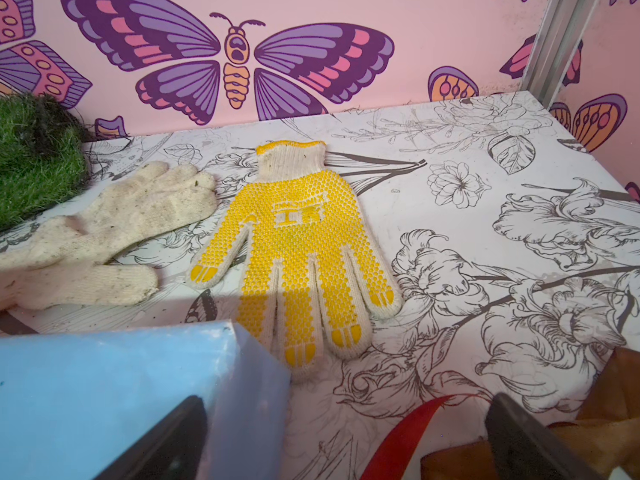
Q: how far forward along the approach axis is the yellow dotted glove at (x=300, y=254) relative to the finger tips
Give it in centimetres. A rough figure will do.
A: 14 centimetres
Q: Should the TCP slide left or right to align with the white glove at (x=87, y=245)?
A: left
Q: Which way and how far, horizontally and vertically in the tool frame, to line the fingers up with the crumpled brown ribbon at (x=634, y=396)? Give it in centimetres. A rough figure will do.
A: right 14 centimetres / down 4 centimetres
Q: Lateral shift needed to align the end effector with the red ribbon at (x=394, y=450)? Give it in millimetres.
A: right 25 millimetres
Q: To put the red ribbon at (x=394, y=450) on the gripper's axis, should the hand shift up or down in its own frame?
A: down
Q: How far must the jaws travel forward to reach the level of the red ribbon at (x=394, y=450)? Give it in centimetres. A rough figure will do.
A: 3 centimetres
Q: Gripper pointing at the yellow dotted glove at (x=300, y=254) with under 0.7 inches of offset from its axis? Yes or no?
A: no
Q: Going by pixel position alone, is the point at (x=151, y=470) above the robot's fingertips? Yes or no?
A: no
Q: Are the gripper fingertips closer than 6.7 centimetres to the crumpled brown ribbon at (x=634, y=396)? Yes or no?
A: no
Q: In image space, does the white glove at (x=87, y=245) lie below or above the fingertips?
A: above
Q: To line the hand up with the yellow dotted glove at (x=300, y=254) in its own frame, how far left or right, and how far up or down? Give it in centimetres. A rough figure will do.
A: left 4 centimetres / down 2 centimetres
